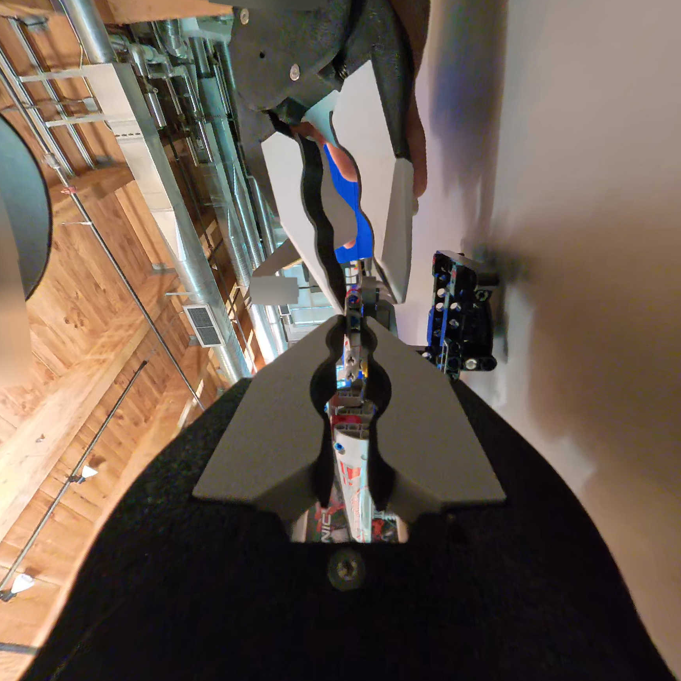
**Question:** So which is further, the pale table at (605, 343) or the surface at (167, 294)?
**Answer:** surface at (167, 294)

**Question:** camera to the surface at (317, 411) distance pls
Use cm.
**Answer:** 8.4

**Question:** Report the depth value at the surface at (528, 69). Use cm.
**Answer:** 11.5

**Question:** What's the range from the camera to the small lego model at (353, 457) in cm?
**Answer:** 15.3

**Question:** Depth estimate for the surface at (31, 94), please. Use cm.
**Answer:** 301.3

